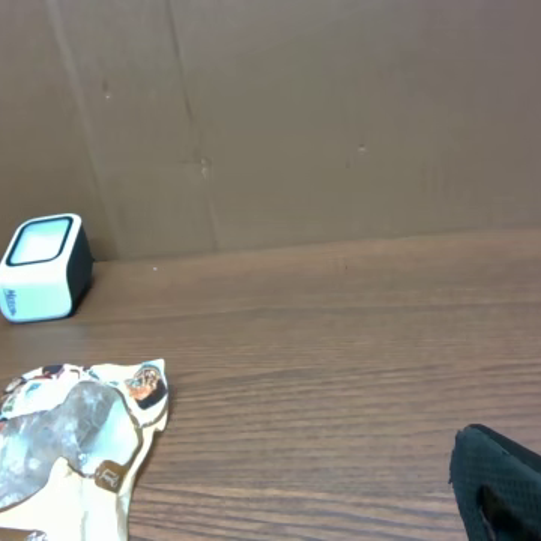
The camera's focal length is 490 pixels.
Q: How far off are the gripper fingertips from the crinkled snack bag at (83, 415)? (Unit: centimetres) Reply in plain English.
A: The fingertips are 28.8 cm from the crinkled snack bag.
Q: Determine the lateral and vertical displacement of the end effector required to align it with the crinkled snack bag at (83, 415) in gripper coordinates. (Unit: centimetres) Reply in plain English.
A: To line the gripper up with the crinkled snack bag at (83, 415) in its own frame, it should move 10.2 cm left and 17.4 cm down.
